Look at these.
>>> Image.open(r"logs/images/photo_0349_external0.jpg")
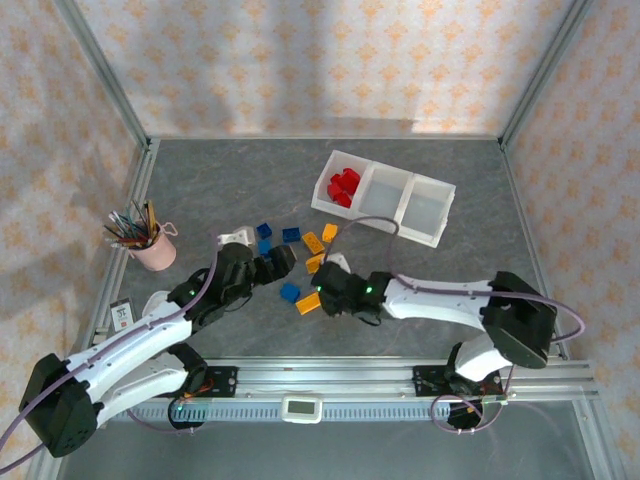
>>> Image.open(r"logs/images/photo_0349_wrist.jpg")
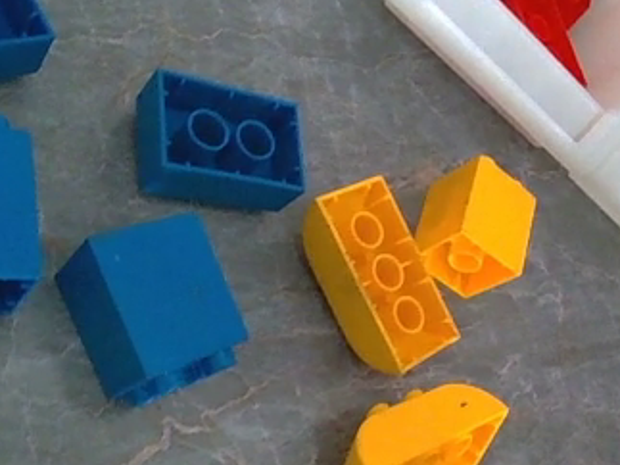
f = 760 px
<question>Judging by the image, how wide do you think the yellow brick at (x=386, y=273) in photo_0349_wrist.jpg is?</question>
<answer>About 0.037 meters across.</answer>
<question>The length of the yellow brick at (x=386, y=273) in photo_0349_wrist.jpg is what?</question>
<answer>It measures roughly 0.063 meters.</answer>
